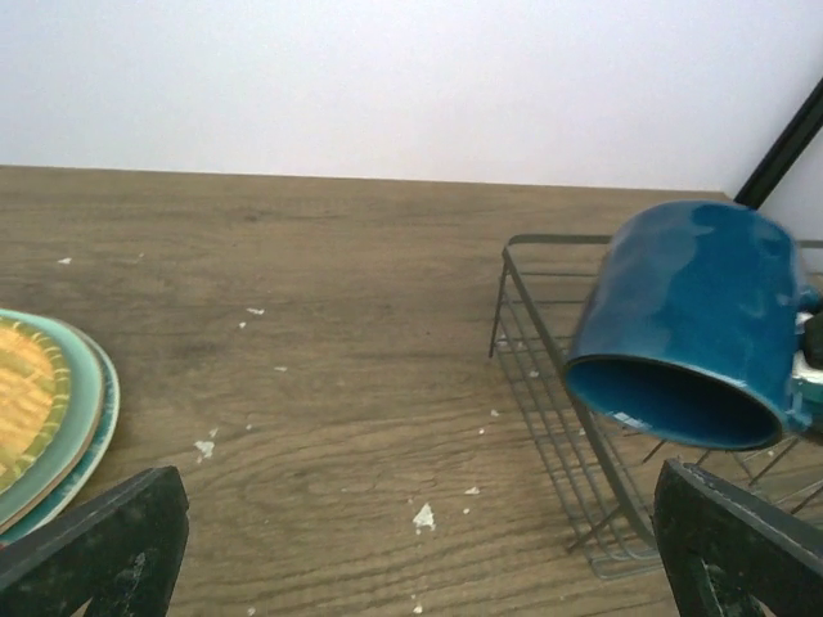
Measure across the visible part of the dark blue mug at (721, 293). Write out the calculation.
Physical size ≈ 10.8 cm
Edge pixels: (673, 440), (750, 209)
Apparent size = sqrt((750 - 673)^2 + (440 - 209)^2) = 243 px
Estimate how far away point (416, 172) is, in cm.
66.7
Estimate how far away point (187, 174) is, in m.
0.592
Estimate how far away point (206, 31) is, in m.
0.499
